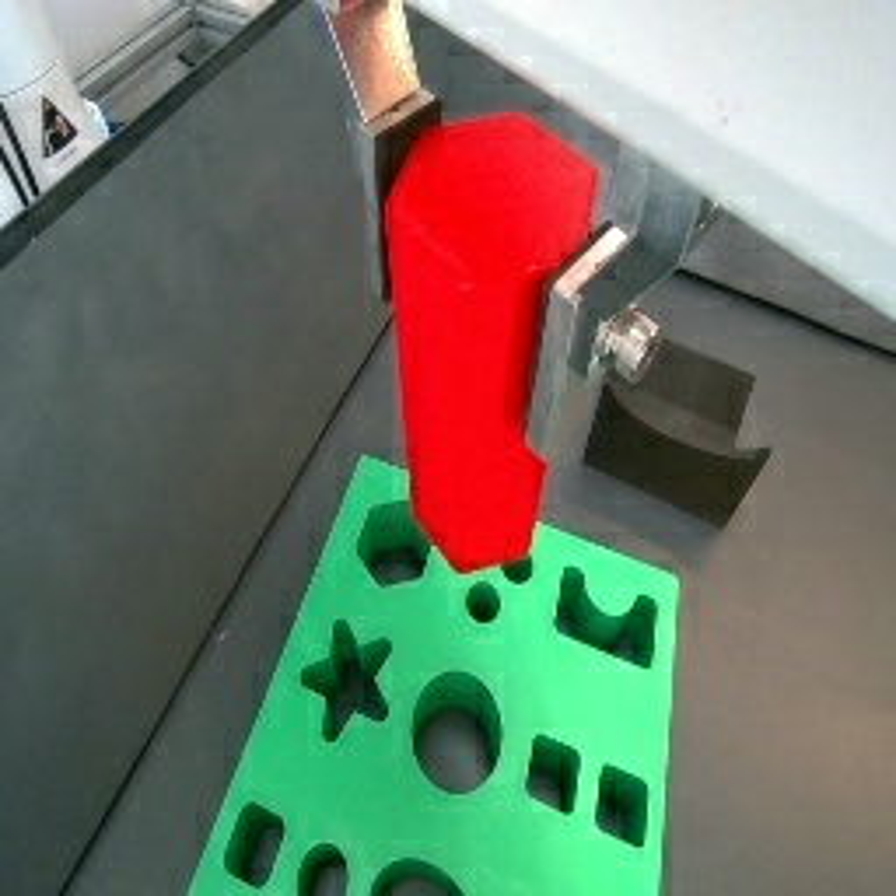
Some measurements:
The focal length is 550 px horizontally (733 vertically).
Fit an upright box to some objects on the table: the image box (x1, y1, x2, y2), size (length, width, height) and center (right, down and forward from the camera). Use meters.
- black curved block: [584, 340, 770, 525], [0.118, 0.110, 0.065], [0.191, -0.025, 0.460] m

